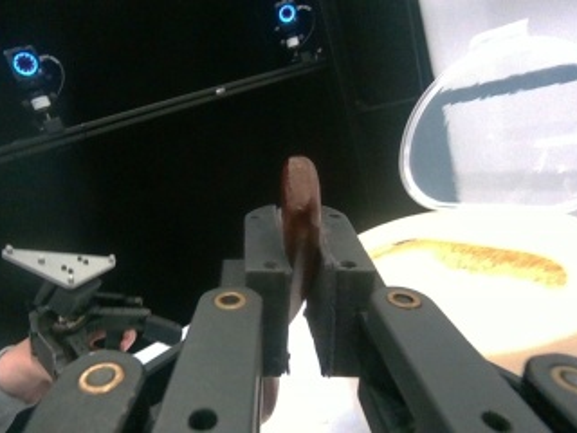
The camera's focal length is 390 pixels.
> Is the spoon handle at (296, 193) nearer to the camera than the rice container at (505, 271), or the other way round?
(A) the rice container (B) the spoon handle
(B)
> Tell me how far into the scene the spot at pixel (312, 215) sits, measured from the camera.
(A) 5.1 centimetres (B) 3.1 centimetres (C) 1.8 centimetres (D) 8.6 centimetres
(D)
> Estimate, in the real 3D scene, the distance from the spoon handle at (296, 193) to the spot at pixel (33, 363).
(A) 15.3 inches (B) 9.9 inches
(A)
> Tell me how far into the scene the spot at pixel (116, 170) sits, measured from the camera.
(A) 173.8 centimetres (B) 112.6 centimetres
(B)
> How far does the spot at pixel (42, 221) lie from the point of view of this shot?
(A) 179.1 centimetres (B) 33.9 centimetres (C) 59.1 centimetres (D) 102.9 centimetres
(D)
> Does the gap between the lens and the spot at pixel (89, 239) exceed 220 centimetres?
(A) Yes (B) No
(B)
